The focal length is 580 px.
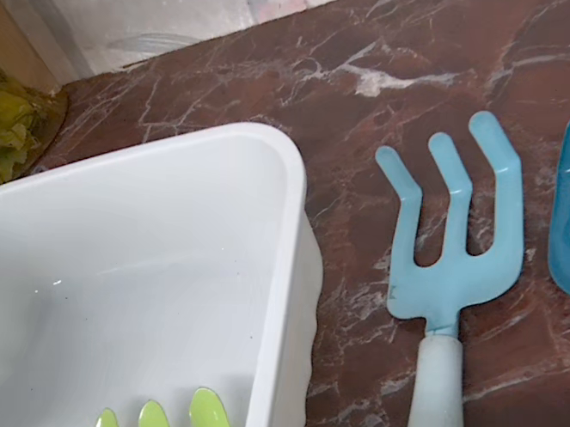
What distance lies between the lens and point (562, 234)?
25.9 cm

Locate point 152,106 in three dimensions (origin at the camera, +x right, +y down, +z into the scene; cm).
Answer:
(-10.8, -7.6, 49.4)

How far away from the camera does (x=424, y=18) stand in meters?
0.412

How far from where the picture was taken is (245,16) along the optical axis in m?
0.543

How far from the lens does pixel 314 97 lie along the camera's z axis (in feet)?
1.344

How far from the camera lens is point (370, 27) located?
43.3 cm

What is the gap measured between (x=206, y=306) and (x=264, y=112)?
153 millimetres

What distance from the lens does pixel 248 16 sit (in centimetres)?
54.2

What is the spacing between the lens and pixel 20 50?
1.728 feet

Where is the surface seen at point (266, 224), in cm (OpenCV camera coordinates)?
(-1.0, 0.8, 31.0)

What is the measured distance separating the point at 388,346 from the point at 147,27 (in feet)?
1.358

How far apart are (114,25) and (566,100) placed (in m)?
0.418

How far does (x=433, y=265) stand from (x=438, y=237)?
0.022 metres

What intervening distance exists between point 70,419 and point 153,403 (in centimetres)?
8.4

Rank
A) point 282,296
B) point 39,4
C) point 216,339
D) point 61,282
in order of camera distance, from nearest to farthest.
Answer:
point 282,296
point 216,339
point 61,282
point 39,4

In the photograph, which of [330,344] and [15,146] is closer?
[330,344]

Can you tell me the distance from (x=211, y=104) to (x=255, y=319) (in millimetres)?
205

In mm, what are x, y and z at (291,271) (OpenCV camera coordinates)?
(2, 22, 217)

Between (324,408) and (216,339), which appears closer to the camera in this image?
(324,408)

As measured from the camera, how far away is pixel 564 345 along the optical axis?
233mm

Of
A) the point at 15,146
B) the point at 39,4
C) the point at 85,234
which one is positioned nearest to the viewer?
the point at 85,234

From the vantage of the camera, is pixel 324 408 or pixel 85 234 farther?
pixel 85 234

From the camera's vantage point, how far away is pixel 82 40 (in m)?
0.603
